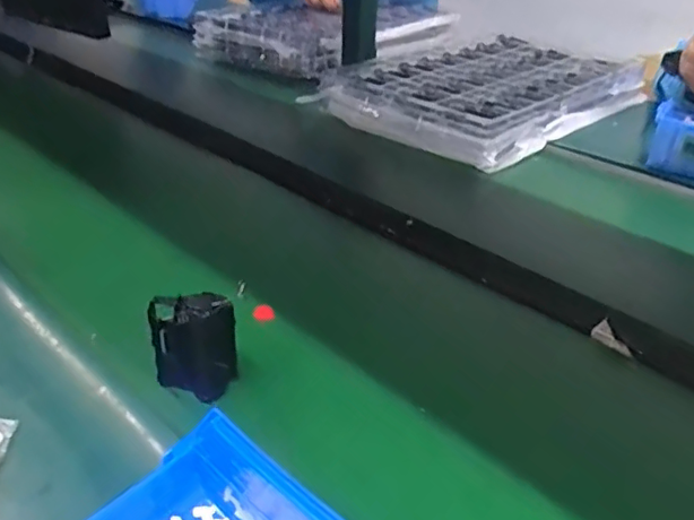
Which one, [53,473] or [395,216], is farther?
[395,216]

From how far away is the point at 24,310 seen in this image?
19.57 inches

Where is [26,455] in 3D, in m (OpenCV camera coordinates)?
(-0.197, 0.120, 0.390)

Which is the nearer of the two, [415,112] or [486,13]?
[415,112]

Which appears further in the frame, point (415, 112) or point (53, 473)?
point (415, 112)

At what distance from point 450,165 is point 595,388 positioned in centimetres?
39.8

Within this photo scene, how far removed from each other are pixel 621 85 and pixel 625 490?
73.6 cm

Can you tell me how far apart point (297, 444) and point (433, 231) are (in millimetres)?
279

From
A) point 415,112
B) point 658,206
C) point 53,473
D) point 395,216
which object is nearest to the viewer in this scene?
point 53,473

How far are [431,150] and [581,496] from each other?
0.469 meters

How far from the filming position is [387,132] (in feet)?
2.886

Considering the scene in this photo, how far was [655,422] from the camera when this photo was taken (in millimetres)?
510

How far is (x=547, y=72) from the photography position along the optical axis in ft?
3.335

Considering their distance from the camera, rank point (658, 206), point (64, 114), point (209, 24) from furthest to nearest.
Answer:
point (209, 24) → point (64, 114) → point (658, 206)

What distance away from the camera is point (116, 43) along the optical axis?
1.833 metres

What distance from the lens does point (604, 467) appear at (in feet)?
1.688

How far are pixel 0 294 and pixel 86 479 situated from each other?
21.7 cm

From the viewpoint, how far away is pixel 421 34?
1241 millimetres

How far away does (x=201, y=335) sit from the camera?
1.464ft

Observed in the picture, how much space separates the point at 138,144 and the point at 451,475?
85.0 cm

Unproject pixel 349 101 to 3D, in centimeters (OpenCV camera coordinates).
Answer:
(0.4, -23.4, 93.7)

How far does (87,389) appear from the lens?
43.1 centimetres

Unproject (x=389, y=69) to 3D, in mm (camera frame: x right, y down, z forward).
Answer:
(68, -307, 1024)
